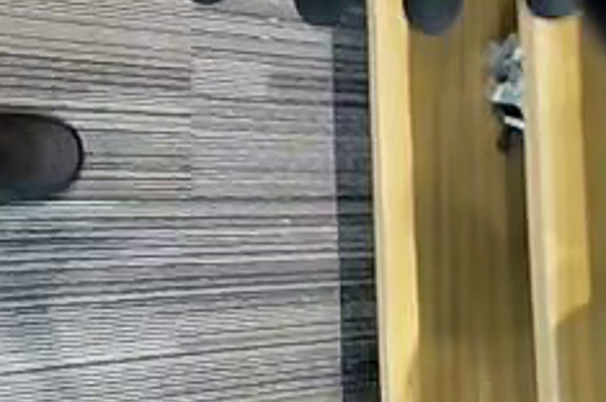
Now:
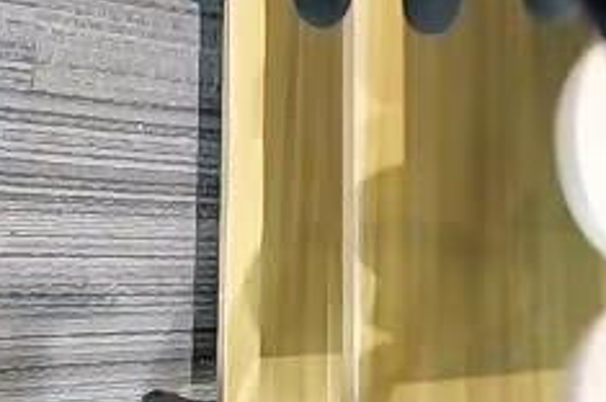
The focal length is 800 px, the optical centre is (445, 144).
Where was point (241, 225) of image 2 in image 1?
[398, 320]
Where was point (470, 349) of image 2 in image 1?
out of view
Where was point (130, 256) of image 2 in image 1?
[284, 344]
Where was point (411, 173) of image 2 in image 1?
[596, 311]
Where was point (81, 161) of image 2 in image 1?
[237, 259]
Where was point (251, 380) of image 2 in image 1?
out of view
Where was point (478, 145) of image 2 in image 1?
out of view
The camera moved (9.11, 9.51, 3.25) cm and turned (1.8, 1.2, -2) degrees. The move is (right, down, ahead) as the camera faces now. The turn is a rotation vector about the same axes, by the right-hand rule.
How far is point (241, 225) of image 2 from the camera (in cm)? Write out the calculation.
Match in image 1: (398, 320)
Lens distortion: small
Corrected for the turn = (398, 320) rotated by (-1.8, -1.2, 2) degrees = (374, 345)
Shift in x = 374 - 241 = 133 px
Pixels from centre = 374 - 445 = -71 px
Depth = (focal length * move right - pixels from centre * move ahead) / shift = (800 * 9.11 - (-71) * 3.25) / 133 = (7288 - (-230.75)) / 133 = 7518.75 / 133 = 56.5 cm
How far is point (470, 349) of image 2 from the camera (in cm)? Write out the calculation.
Match in image 1: out of view, so can't triangulate
Depth: about 42.8 cm
